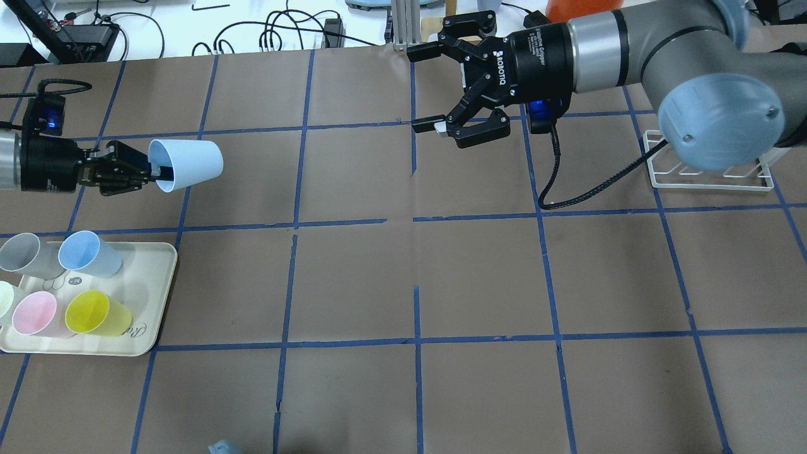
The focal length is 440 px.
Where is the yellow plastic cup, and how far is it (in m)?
(92, 311), 0.804 m
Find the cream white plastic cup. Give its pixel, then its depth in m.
(7, 291), 0.801 m
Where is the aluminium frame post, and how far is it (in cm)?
(406, 14), 97.3 cm
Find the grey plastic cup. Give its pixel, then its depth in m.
(27, 255), 0.841 m
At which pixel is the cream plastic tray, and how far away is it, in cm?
(142, 281), 86.1 cm
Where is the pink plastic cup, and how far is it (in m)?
(34, 312), 0.790 m
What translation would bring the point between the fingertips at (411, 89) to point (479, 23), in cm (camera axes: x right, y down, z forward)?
7.5, -6.8, -1.7
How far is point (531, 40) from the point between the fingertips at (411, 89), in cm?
13.8
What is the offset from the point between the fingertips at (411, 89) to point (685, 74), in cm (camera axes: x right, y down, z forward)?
22.1, 3.3, -14.5
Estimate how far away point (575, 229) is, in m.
0.861
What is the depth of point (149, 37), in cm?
125.6
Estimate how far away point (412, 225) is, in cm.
87.6
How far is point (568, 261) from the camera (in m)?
0.833
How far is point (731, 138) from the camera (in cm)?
34.2
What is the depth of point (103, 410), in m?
0.766
